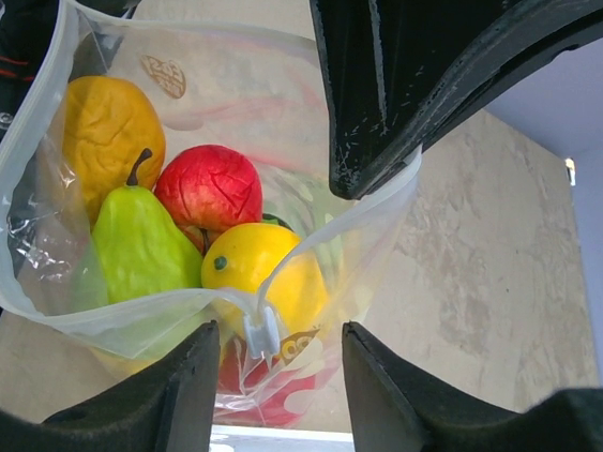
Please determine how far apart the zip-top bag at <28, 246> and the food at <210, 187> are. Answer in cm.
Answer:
9.2
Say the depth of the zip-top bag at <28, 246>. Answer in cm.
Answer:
20.3
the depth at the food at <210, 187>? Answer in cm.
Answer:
25.1
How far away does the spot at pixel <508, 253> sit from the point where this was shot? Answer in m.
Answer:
0.633
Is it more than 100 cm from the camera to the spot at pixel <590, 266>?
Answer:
No
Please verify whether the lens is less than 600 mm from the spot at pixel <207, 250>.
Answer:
Yes
